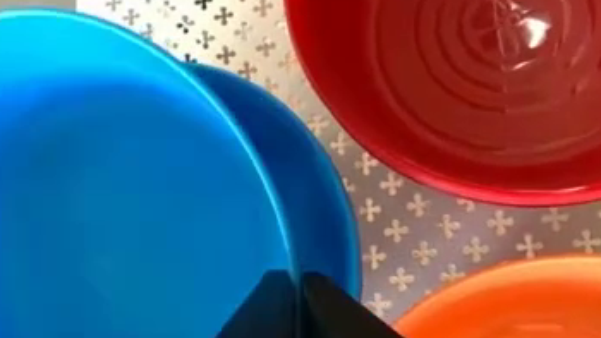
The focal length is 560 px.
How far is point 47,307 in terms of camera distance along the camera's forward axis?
0.499 feet

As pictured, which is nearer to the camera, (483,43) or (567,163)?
(567,163)

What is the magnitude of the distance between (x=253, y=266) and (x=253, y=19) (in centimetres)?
10.1

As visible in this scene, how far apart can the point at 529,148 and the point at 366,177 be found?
0.158 feet

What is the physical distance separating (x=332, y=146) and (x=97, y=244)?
8.1cm

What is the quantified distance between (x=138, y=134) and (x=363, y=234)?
0.077m

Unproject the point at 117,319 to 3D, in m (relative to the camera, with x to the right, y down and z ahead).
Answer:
(-0.051, 0.042, 0.150)

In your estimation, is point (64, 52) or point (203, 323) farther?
point (203, 323)

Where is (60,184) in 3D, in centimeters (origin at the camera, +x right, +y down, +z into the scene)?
(-6.7, 0.4, 15.0)

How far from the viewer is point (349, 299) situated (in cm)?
9.1

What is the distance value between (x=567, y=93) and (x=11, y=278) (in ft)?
0.555

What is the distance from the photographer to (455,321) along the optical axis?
5.52 inches

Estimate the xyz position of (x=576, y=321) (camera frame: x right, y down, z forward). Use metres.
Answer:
(0.073, 0.041, 0.151)

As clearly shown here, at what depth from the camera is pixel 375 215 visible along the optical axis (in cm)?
17.9

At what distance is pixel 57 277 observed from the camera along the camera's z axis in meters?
0.152

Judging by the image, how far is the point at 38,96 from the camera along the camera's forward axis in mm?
137

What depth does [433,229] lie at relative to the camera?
0.174 m

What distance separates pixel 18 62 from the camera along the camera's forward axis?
0.411 ft

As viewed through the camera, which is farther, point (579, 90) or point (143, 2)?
point (143, 2)

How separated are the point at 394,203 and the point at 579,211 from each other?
2.05 inches

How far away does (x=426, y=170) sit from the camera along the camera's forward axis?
0.400 ft

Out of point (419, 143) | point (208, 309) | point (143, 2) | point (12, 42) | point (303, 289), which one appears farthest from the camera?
point (143, 2)

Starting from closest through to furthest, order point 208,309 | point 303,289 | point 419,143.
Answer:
point 303,289
point 208,309
point 419,143
